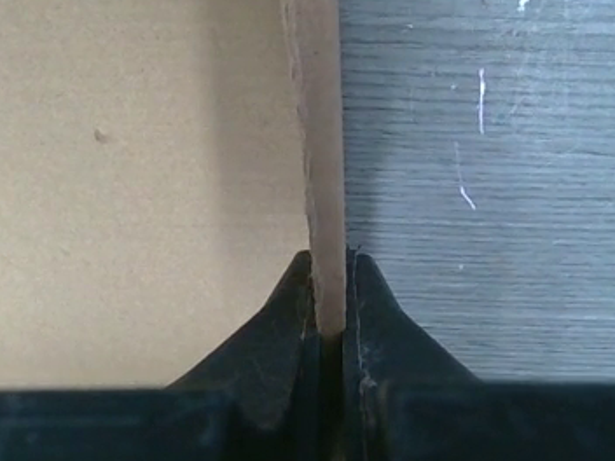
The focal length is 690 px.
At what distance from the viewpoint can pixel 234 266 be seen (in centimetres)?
17.1

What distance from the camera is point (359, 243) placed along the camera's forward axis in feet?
0.605

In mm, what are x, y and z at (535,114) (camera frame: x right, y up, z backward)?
(54, 28, -160)

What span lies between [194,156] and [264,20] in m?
0.036

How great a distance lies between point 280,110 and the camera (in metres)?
0.149

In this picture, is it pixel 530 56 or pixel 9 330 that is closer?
pixel 530 56

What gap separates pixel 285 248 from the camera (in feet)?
0.551

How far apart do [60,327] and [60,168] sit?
4.8cm

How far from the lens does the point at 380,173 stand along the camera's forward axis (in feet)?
0.563

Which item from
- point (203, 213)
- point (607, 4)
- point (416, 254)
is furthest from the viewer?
point (416, 254)

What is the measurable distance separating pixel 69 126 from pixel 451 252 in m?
0.101

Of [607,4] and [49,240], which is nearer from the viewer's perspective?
[607,4]

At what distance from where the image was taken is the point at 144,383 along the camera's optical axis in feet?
0.639

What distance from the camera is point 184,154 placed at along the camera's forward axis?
0.512 feet

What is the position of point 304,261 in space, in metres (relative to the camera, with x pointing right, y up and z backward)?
(0.000, -0.006, -0.138)

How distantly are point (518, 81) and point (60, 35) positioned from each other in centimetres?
10.2

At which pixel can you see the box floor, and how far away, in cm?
(55, 68), 14.7 cm

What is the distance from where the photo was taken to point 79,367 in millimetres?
193
